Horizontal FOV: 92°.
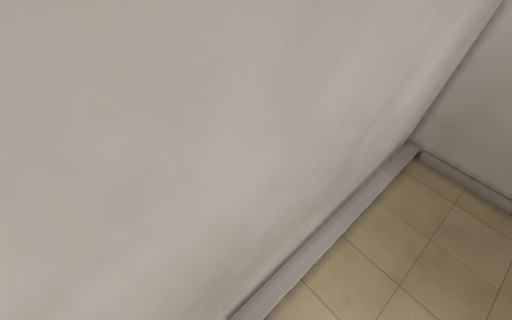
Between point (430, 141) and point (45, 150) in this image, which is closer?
point (45, 150)

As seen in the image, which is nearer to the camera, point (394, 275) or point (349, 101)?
point (349, 101)

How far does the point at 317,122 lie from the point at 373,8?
187 millimetres

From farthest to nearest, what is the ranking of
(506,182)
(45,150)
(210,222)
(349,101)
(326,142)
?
1. (506,182)
2. (326,142)
3. (349,101)
4. (210,222)
5. (45,150)

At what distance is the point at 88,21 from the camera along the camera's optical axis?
5.62 inches

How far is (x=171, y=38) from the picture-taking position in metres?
0.181

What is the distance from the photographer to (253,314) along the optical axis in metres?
1.004

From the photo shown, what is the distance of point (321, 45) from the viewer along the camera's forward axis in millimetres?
318

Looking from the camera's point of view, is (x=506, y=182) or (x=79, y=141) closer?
(x=79, y=141)

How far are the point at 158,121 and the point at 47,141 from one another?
0.077 m

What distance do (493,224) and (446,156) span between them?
424mm

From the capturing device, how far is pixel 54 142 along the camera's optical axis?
16.9cm

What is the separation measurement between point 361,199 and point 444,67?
0.706m

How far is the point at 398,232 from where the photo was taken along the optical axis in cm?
131.5

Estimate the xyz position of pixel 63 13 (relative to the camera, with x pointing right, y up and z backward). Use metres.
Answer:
(-0.103, 0.079, -0.133)

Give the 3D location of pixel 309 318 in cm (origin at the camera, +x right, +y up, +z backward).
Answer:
(22.9, -67.9, -106.6)

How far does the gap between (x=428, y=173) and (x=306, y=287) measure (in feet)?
3.526

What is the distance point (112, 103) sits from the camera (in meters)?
0.180

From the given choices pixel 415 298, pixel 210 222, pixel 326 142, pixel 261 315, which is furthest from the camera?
pixel 415 298

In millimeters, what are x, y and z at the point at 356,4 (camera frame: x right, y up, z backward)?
(128, 198, -317)

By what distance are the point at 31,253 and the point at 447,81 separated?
5.527ft

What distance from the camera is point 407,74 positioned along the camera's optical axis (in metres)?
0.687

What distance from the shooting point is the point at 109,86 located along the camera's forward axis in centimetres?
17.2
